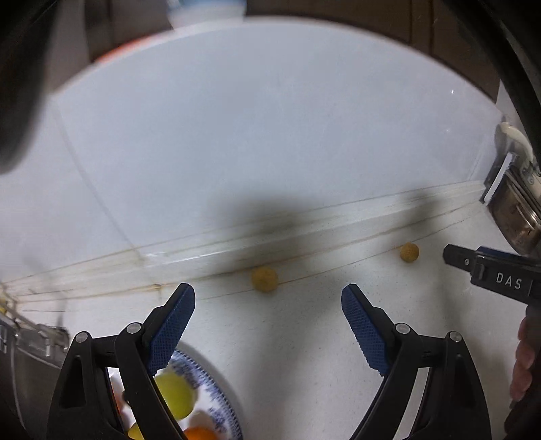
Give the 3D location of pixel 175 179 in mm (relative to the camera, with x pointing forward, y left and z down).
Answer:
(154, 75, -41)

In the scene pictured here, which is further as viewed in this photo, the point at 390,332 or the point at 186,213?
the point at 186,213

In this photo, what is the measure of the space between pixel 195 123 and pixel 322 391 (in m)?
0.254

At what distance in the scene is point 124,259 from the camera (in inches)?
7.99

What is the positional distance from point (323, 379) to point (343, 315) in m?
0.074

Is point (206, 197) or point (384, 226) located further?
point (384, 226)

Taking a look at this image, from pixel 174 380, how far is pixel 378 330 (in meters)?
0.195

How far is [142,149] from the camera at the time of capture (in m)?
0.126

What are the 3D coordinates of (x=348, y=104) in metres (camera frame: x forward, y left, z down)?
(0.137, -0.065, -0.101)

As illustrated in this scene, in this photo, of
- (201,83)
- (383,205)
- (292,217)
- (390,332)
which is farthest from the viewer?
(383,205)

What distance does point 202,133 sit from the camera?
0.133m

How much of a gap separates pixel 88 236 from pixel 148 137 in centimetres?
13.9

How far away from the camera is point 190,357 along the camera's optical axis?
180mm

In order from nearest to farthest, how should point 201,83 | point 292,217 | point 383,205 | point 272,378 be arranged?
1. point 201,83
2. point 272,378
3. point 292,217
4. point 383,205

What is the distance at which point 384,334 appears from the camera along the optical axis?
0.066 m

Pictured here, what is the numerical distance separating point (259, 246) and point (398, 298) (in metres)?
0.182

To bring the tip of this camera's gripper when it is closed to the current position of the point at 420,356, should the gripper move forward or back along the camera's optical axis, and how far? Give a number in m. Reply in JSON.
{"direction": "back", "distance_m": 0.081}

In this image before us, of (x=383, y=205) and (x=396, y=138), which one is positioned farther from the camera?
(x=383, y=205)

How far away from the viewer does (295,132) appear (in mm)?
150

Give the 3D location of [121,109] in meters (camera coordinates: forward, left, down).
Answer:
(0.097, 0.100, -0.082)

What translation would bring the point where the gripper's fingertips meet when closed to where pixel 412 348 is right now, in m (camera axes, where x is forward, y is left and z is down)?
(-0.076, -0.054, 0.010)

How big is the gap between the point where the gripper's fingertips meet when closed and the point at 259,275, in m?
0.089

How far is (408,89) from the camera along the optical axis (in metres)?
0.128

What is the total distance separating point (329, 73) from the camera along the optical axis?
11.6cm

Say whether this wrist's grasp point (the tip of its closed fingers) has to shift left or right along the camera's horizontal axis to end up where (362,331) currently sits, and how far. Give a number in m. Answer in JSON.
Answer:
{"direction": "right", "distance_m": 0.044}

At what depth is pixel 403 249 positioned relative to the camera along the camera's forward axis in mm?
238

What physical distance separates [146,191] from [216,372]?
184 millimetres
